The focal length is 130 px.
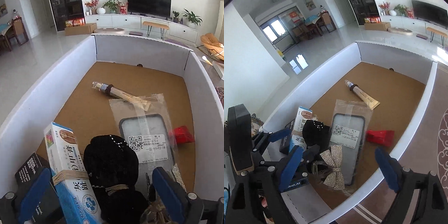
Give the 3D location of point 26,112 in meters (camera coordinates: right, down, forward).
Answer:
(-0.138, -0.004, 0.181)

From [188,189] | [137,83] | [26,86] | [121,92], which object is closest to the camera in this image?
[188,189]

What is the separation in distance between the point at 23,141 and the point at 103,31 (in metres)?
2.682

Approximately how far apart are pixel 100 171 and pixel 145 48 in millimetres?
351

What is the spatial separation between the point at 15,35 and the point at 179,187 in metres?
4.373

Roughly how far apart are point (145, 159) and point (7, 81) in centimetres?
216.7

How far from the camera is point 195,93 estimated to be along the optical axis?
25.6 centimetres

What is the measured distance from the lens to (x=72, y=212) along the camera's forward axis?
0.084m

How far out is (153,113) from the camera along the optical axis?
19.3cm

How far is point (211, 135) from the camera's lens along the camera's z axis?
0.520 ft

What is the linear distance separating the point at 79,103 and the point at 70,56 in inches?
4.44

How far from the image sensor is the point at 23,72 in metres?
1.599

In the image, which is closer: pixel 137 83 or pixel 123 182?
pixel 123 182

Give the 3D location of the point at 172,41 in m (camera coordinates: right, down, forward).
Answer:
(1.222, -1.447, 2.150)

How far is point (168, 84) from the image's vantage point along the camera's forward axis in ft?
1.059

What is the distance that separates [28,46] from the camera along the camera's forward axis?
248.0cm

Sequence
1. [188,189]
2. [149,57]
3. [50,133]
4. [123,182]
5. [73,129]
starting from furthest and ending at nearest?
[149,57] > [73,129] > [188,189] > [50,133] > [123,182]

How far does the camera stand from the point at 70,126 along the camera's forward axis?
9.40 inches

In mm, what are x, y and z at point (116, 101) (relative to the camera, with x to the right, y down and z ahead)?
(8, -16, 203)

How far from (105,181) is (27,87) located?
5.248ft

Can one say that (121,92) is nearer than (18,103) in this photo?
No

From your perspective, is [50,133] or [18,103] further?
[18,103]

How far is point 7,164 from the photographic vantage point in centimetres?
14.1
